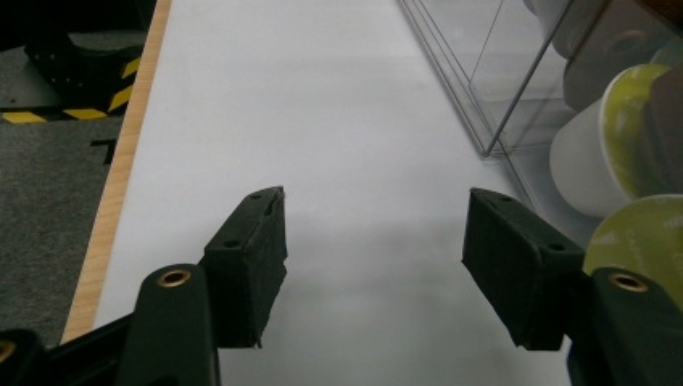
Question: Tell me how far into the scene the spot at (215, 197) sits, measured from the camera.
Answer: roughly 19.0 cm

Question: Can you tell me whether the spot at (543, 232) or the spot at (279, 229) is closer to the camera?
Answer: the spot at (543, 232)

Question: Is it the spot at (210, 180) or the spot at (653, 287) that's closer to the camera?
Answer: the spot at (653, 287)

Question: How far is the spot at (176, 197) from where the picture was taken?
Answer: roughly 18.6 cm

